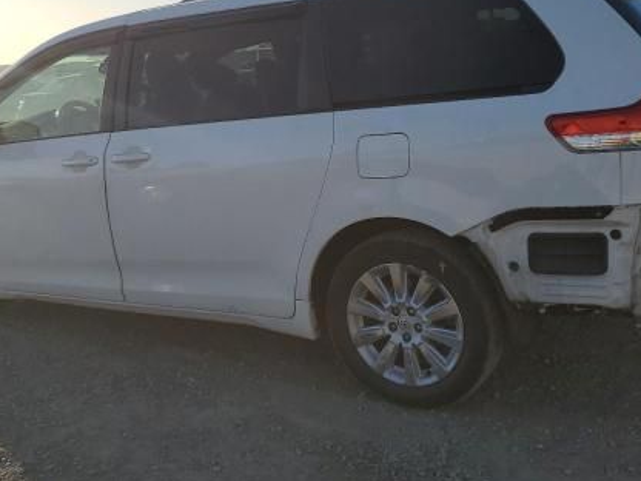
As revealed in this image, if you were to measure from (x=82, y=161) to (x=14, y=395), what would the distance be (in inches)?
49.1

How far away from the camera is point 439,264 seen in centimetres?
336

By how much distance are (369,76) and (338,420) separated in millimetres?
1531

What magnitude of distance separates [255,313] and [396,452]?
0.99m

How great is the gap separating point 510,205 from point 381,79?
0.80 metres

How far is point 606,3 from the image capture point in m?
3.15

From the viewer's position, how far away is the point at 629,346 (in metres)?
4.12

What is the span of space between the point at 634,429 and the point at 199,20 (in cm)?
272

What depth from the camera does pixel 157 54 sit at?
4.04 metres

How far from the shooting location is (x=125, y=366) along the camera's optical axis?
4335mm

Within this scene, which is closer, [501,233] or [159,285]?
[501,233]

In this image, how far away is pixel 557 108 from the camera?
121 inches

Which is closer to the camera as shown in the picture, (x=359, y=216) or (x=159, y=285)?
(x=359, y=216)

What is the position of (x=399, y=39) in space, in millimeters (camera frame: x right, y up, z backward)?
(345, 876, -3449)

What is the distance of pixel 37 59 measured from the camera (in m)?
4.49

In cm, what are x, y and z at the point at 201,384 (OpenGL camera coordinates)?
(-60, -72, -405)

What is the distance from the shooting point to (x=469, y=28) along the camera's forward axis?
3316 millimetres

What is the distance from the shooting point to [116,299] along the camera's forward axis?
4322mm

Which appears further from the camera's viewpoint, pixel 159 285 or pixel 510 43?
pixel 159 285

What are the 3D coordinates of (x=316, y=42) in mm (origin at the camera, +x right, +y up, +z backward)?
(-18, 904, -3610)

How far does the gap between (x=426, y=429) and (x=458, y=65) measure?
1549 mm
